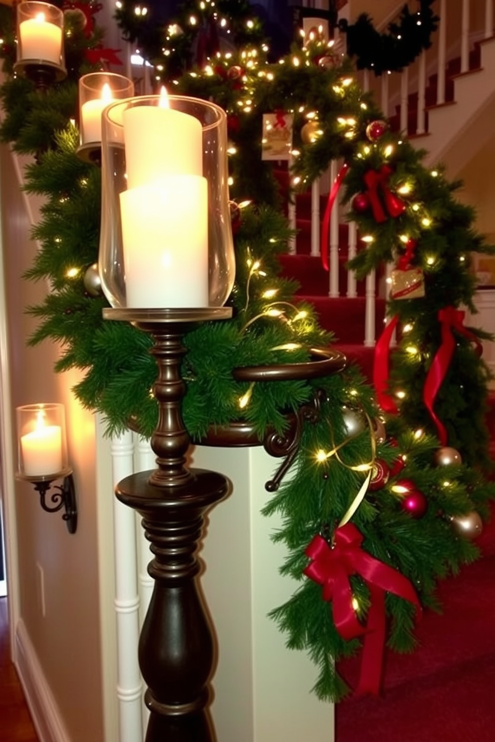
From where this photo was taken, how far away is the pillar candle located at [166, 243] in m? 1.03
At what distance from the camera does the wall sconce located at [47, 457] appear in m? 1.96
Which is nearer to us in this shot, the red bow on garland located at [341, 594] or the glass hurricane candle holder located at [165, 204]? glass hurricane candle holder
